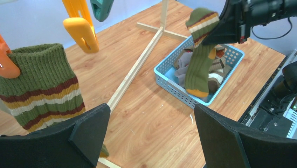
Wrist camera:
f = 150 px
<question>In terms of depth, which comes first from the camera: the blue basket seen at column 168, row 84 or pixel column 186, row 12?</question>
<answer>The blue basket seen at column 168, row 84 is closer to the camera.</answer>
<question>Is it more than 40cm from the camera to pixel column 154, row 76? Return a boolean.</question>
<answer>true</answer>
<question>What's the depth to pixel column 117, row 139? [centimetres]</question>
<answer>45cm, roughly.</answer>
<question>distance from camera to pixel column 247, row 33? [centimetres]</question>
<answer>Roughly 33cm.</answer>
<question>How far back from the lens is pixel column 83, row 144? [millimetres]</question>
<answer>The camera is 96mm from pixel column 83, row 144.</answer>
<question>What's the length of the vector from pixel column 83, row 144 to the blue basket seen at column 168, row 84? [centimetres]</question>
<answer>approx 41cm</answer>
